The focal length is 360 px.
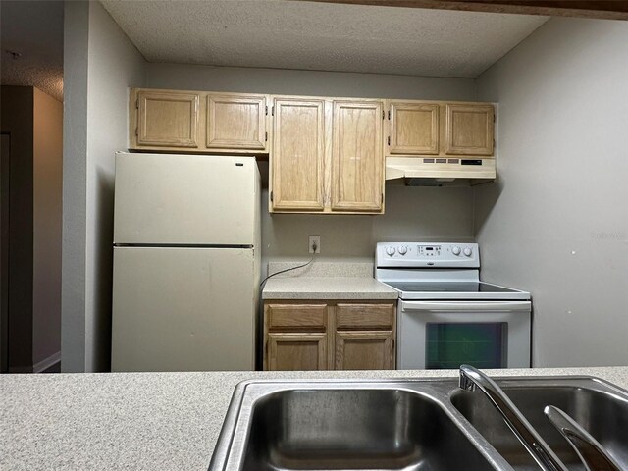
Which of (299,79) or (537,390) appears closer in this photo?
(537,390)

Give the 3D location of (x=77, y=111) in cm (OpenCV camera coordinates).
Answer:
(-118, -62, 180)

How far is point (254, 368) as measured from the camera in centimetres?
208

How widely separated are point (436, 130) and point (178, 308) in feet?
6.48

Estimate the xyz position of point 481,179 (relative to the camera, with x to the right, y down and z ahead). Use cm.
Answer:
(116, -39, 249)

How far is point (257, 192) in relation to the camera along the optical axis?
7.16ft

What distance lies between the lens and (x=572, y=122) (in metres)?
1.77

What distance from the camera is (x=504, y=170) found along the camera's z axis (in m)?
2.37

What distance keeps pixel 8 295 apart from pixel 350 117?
10.4 feet

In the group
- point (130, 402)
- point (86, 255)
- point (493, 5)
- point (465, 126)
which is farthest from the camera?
point (465, 126)

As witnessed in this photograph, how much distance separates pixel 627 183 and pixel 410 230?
142 centimetres

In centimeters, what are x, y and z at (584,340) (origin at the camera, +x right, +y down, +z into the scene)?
(128, 50, 170)

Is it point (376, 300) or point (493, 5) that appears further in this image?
point (376, 300)

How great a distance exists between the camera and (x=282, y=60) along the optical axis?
2.53 metres

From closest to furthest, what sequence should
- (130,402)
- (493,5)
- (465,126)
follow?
(493,5) → (130,402) → (465,126)

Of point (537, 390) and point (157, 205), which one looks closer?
point (537, 390)

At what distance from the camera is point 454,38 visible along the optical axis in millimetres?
2209

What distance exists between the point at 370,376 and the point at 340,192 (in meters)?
1.68

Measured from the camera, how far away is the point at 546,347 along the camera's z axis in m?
1.99

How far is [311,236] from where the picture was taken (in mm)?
2719

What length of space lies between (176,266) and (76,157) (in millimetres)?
729

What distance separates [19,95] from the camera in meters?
3.03

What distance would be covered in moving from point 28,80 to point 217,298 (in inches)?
102
